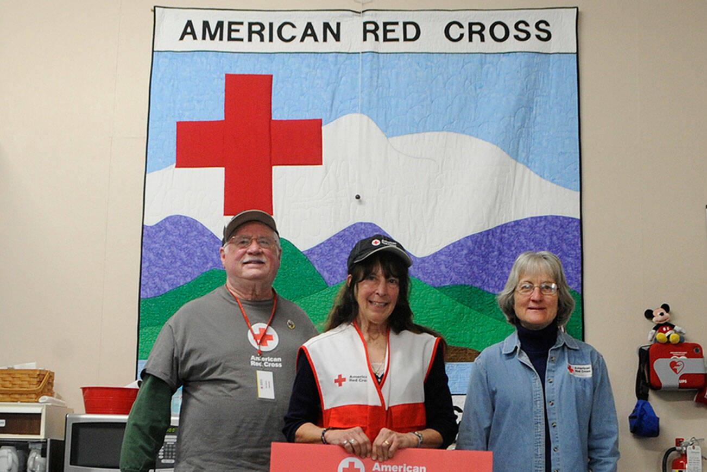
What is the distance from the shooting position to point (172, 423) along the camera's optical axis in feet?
10.00

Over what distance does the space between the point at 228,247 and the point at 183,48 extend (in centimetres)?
183

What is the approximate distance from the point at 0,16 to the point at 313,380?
292 centimetres

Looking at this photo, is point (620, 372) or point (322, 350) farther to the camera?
point (620, 372)

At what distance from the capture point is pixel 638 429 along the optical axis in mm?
3336

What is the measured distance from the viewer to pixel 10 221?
3693 millimetres

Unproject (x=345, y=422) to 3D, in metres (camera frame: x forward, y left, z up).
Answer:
(1.87, 0.02, -0.45)

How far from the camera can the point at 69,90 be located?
3803 millimetres

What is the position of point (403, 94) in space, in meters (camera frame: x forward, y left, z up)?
(3.69, -0.24, 0.67)

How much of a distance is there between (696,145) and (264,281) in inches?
94.8

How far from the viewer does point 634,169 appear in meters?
3.64

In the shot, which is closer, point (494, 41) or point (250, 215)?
point (250, 215)

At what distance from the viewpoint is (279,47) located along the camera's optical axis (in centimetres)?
375

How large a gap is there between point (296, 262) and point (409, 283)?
1539 mm

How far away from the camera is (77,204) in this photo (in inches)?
146

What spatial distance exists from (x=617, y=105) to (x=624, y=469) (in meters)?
1.66

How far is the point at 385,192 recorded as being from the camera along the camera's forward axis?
3.60 metres

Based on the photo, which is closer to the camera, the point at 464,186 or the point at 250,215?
the point at 250,215

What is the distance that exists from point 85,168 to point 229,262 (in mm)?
1788

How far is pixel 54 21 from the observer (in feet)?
12.6

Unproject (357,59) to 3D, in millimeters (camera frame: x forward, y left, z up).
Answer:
(3729, -17, 845)
